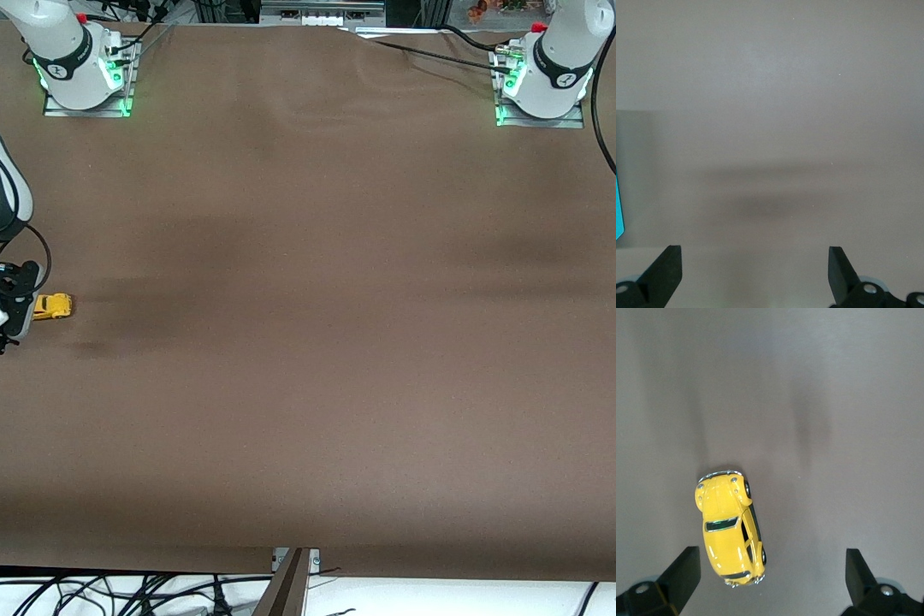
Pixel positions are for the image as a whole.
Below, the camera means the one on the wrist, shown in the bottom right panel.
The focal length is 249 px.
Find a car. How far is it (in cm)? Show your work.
Location: (729, 529)
Opposite edges: (703, 535), (757, 522)
Size in pixels = √((757 - 703)² + (535 - 522)²) = 56 px
Actual size ≈ 5.0 cm
Distance from the camera = focal length · actual size / size in pixels = 249 · 5.0 / 56 = 22.2 cm
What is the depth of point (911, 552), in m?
0.24
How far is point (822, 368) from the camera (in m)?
0.22
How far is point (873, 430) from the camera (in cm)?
22.3
